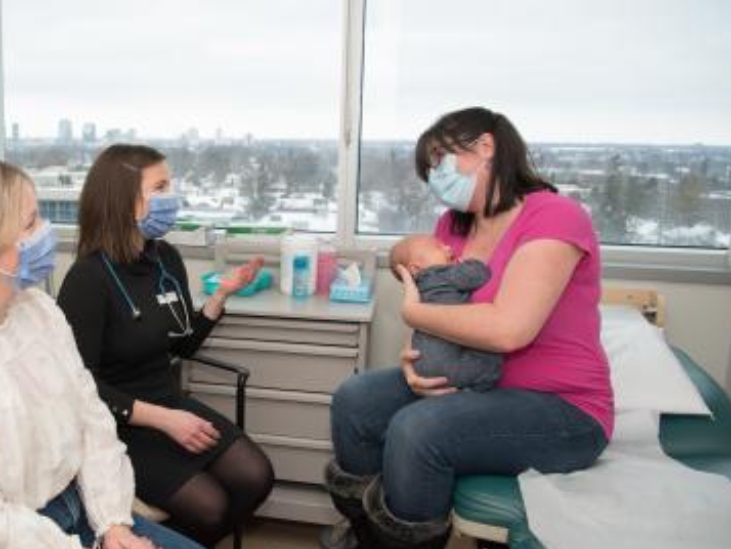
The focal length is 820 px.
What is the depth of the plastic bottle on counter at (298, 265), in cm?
273.0
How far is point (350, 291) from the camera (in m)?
2.625
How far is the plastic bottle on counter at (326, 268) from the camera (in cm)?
280.9
